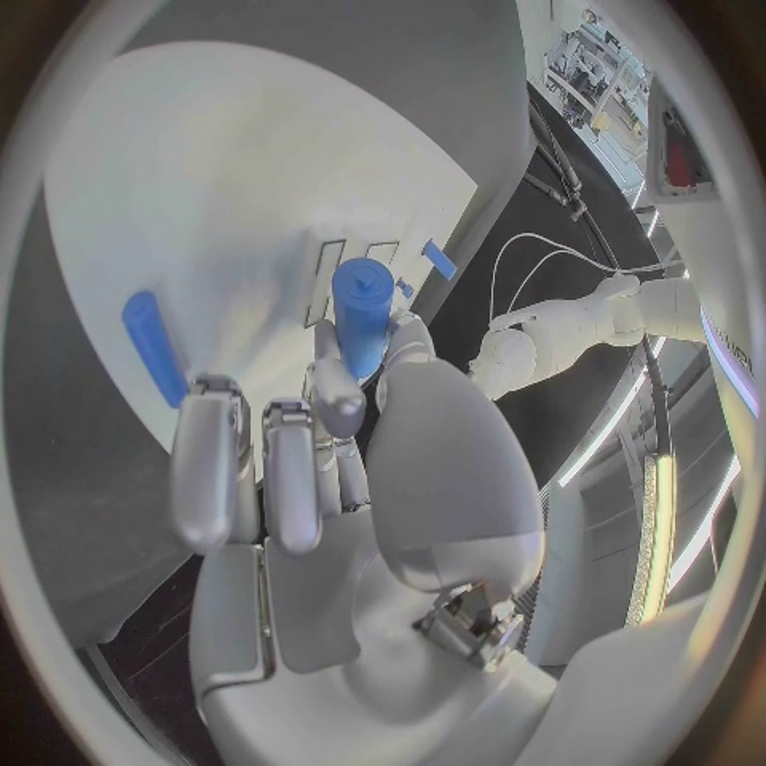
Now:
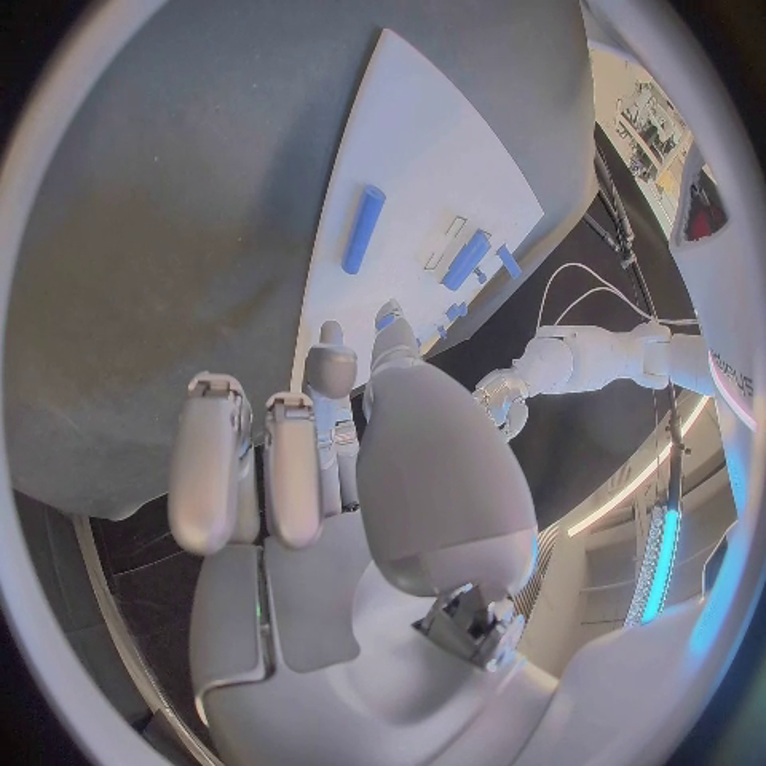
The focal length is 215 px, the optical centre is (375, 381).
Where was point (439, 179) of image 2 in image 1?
[267, 204]
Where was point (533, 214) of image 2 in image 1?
[465, 191]
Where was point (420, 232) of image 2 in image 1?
[277, 288]
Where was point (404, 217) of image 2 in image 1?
[234, 289]
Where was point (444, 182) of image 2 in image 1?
[281, 204]
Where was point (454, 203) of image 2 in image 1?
[319, 223]
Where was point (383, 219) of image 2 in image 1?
[198, 312]
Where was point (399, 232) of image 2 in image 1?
[239, 308]
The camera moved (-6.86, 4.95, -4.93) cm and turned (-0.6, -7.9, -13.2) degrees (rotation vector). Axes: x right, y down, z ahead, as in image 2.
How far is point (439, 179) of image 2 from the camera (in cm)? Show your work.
Same point in image 1: (267, 204)
Lens distortion: too large to triangulate
Estimated depth: about 12.8 cm
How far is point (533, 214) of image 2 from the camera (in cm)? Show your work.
Same point in image 1: (465, 191)
Lens distortion: too large to triangulate
Estimated depth: about 24.5 cm
